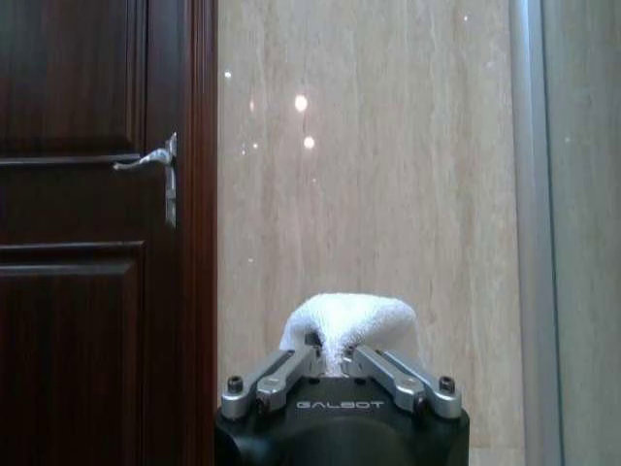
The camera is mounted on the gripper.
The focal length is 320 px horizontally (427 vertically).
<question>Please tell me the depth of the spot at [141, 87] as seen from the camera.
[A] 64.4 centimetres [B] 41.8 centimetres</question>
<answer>A</answer>
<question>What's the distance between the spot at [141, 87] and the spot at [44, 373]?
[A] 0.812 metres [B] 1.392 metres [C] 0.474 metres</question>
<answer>C</answer>
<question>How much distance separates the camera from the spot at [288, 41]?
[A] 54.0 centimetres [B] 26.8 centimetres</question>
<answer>A</answer>
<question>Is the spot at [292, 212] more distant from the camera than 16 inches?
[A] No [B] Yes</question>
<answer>B</answer>
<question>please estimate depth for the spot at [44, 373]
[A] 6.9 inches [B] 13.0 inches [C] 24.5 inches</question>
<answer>C</answer>
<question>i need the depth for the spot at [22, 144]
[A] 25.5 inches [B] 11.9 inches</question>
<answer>A</answer>
